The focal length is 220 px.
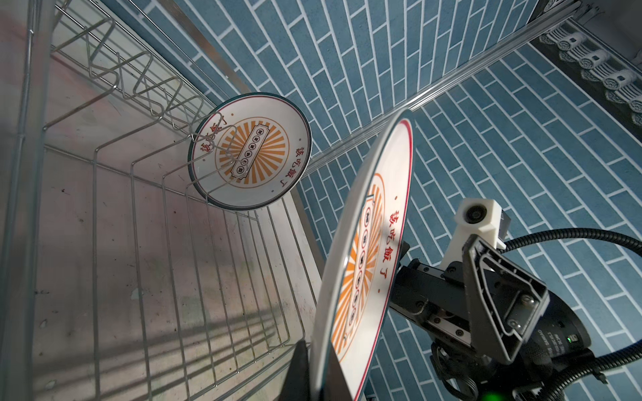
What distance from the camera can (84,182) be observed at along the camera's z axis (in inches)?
8.08

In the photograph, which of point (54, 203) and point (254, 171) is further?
point (254, 171)

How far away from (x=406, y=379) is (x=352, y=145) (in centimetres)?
70.3

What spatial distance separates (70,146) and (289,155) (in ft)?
0.736

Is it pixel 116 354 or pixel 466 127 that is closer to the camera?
pixel 116 354

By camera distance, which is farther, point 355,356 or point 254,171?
point 254,171

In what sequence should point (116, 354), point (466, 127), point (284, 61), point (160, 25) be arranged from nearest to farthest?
point (116, 354), point (160, 25), point (284, 61), point (466, 127)

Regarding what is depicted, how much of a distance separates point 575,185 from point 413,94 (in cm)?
49.0

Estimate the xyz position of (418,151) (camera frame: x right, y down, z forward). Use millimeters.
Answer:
(353, -209, 749)

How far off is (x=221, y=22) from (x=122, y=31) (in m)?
0.157

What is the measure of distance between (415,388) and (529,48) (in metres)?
0.990

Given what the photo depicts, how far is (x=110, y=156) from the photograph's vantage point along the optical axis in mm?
237

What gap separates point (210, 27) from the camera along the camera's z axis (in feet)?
1.359

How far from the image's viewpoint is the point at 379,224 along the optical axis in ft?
0.525

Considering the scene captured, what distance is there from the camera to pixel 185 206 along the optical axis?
0.304 metres

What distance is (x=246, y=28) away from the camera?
1.425 feet

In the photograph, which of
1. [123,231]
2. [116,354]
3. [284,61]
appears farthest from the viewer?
[284,61]

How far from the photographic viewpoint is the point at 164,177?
287mm

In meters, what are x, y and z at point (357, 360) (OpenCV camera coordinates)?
(0.033, 0.095, 0.164)

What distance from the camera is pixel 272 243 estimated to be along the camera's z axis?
47.3cm

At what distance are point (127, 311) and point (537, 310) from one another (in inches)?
12.20

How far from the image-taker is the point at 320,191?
32.71 inches

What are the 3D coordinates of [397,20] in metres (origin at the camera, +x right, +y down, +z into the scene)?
(0.199, -0.432, 0.524)
